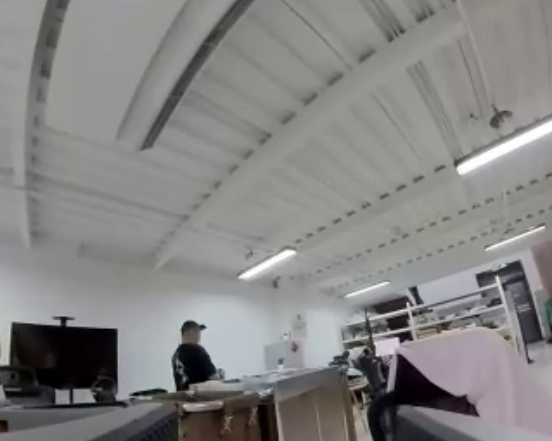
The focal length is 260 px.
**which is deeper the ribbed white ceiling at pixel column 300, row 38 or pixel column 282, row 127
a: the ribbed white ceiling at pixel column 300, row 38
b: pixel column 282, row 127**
b: pixel column 282, row 127

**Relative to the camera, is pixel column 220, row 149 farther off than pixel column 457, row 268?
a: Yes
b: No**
b: No

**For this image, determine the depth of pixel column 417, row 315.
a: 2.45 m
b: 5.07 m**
b: 5.07 m

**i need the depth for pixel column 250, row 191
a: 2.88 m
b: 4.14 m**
a: 2.88 m

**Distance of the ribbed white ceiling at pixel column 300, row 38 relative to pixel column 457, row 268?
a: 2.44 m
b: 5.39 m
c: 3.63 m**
b: 5.39 m

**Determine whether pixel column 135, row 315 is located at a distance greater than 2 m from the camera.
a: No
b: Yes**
b: Yes

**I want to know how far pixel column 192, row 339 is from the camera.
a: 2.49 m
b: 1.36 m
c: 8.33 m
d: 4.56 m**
a: 2.49 m

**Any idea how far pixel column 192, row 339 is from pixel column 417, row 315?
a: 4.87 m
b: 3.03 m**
a: 4.87 m

